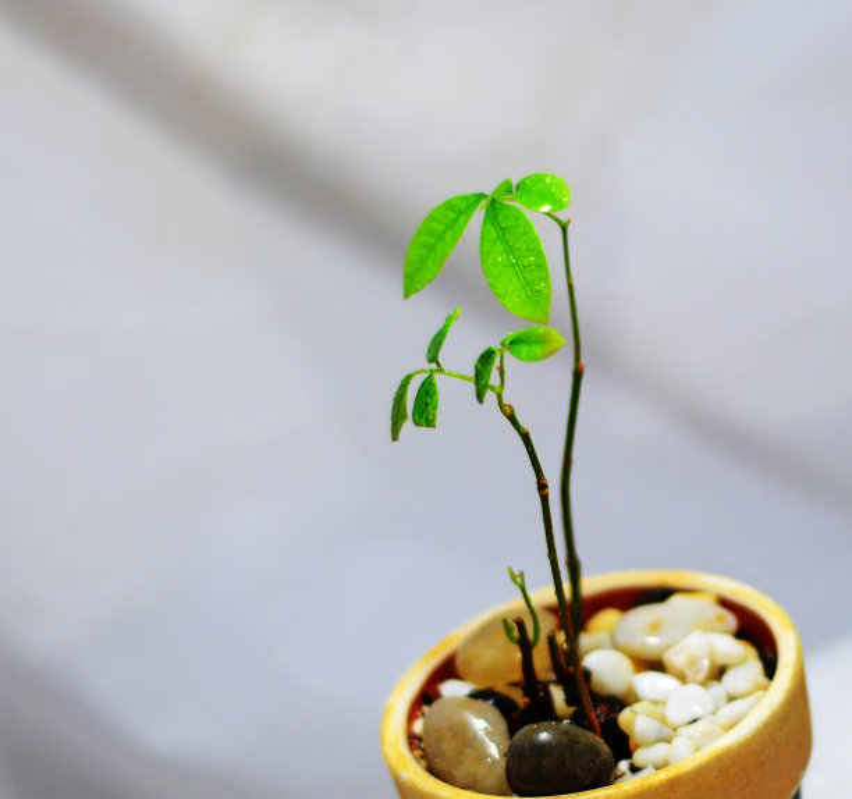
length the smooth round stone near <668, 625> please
2.6 centimeters
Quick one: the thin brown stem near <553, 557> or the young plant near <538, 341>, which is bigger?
the young plant
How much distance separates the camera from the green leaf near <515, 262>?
30.5 centimeters
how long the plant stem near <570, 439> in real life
8.2 centimeters
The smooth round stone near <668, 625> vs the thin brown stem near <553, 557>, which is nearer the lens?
the thin brown stem
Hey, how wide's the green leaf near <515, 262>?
1.1 centimeters
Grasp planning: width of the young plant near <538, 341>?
3.4 centimeters
